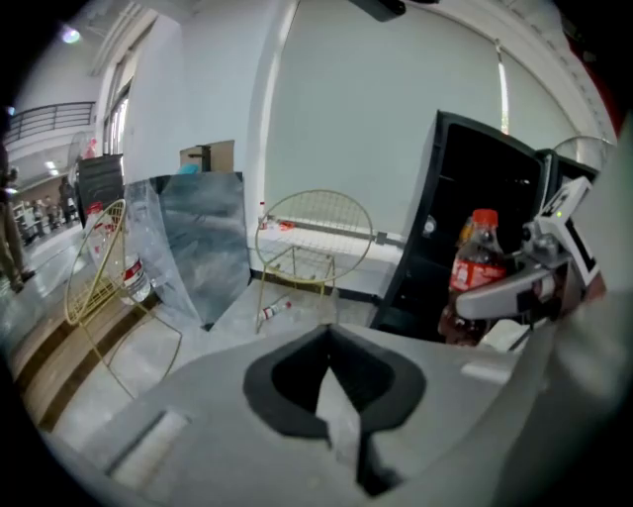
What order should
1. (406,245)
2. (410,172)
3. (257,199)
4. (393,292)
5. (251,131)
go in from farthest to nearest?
(257,199)
(410,172)
(251,131)
(393,292)
(406,245)

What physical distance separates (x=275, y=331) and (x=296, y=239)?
23.75 inches

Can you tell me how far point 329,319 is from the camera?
913 mm

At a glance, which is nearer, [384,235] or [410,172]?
[410,172]

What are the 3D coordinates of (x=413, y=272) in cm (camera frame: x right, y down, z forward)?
(43.2, 10.0, 64.3)

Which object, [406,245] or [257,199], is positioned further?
[257,199]

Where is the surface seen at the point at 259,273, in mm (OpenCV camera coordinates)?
(-499, 175, 1122)

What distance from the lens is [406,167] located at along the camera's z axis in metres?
0.799

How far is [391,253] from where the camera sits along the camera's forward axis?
96.2 centimetres

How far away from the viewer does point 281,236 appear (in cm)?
102.2

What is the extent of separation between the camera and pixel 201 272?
614 millimetres

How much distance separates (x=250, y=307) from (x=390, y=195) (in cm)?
118.5

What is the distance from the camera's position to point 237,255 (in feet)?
2.942

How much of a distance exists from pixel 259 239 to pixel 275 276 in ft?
1.032

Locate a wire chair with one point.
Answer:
(315, 239)

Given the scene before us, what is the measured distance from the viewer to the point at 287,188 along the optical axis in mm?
1001

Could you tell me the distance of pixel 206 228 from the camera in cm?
60.0

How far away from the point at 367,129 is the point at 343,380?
1.091m
